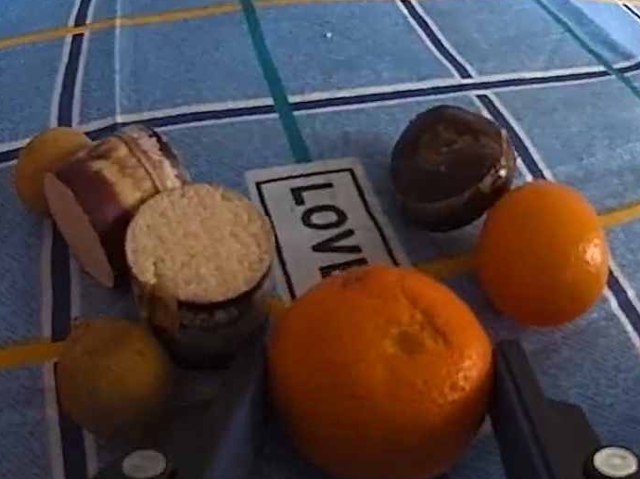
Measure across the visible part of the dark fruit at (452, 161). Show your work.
True size ≈ 3.8 cm
Edge pixels: (402, 212), (493, 121)
Size in the image = √((493 − 402)² + (212 − 121)²) = 129 px
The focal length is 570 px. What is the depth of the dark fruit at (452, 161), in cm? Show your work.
Depth = focal length × true size ÷ size in the image = 570 × 3.8 ÷ 129 = 16.8 cm
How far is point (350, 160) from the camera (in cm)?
18.2
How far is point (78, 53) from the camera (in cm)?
20.2
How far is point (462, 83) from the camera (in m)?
0.221
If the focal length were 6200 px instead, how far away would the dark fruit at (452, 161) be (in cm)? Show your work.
Depth = focal length × true size ÷ size in the image = 6200 × 3.8 ÷ 129 = 182.6 cm
